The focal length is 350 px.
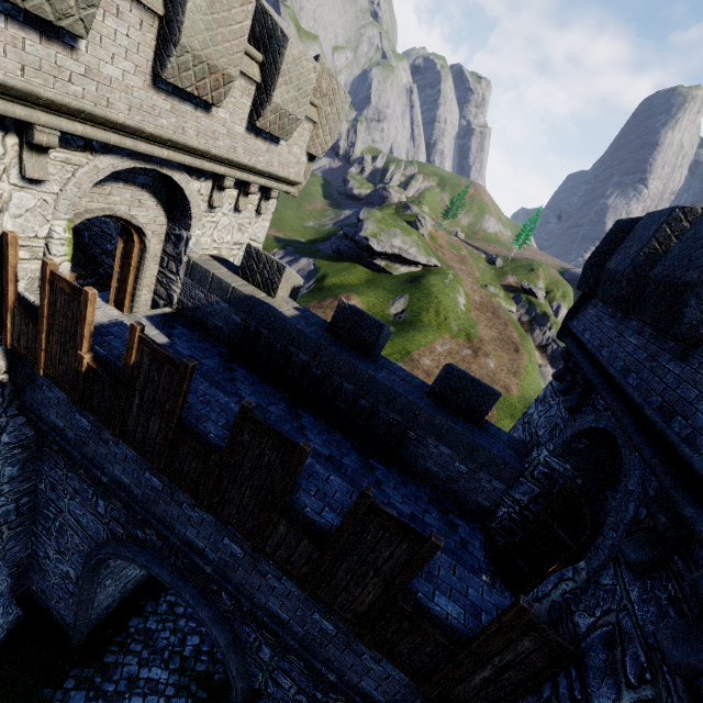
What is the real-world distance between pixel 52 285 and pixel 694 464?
27.7 ft

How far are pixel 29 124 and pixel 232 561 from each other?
7.49 metres

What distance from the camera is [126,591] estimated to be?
473 inches

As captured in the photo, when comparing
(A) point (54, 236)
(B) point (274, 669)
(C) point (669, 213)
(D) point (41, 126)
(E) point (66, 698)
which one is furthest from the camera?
(E) point (66, 698)

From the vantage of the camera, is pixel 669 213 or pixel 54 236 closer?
pixel 669 213

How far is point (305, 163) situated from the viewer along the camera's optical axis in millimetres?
10914

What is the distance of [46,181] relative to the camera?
19.4 feet

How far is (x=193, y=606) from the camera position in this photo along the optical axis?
733 centimetres

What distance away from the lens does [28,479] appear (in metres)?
8.95

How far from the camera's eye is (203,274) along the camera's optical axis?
927cm

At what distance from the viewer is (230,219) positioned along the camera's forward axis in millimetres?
10109

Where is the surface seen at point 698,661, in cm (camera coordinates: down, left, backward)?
(235, -263, -266)

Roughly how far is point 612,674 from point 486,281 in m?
59.9

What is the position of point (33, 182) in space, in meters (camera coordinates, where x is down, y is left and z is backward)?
(-2.77, 5.22, -5.77)

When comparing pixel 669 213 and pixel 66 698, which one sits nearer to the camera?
pixel 669 213

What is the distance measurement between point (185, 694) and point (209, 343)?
11118 mm

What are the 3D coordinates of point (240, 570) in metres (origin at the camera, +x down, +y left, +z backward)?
(3.74, 1.90, -6.00)

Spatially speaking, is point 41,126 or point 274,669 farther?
point 274,669

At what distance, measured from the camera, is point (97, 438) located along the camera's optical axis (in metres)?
6.64

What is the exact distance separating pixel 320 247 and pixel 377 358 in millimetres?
51173

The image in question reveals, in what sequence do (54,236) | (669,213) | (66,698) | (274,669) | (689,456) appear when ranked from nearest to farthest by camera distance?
(689,456) < (669,213) < (54,236) < (274,669) < (66,698)

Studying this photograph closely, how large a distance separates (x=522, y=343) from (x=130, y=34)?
45654 millimetres

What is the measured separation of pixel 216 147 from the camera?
784 cm
